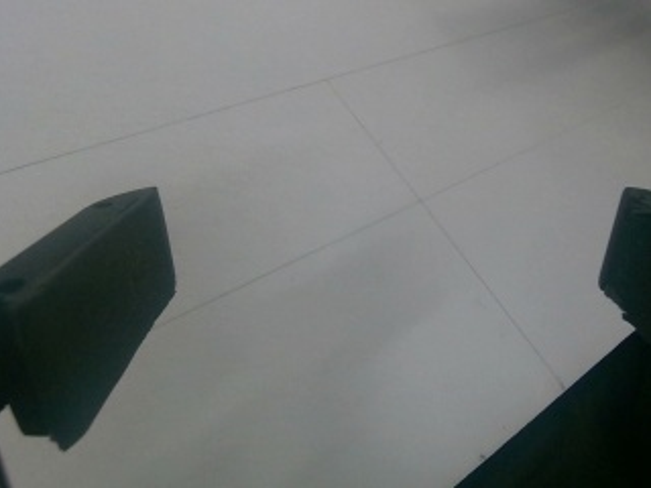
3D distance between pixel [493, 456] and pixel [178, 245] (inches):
6.0
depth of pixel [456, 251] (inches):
8.3
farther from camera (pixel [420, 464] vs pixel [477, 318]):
pixel [477, 318]
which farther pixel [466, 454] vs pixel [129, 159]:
pixel [129, 159]
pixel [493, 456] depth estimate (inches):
6.6
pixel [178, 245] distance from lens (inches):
7.5
